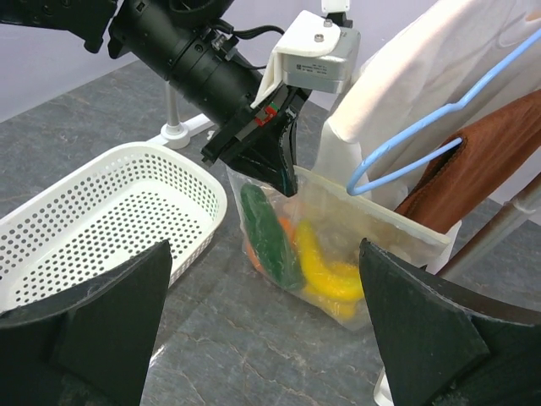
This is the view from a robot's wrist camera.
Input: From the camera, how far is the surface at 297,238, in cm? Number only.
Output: 39.6
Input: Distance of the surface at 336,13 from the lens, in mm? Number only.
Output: 211
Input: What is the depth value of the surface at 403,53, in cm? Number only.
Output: 20.1
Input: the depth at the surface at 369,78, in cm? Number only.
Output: 20.5
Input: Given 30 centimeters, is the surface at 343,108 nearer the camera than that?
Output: yes
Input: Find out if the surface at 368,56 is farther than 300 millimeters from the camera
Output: yes
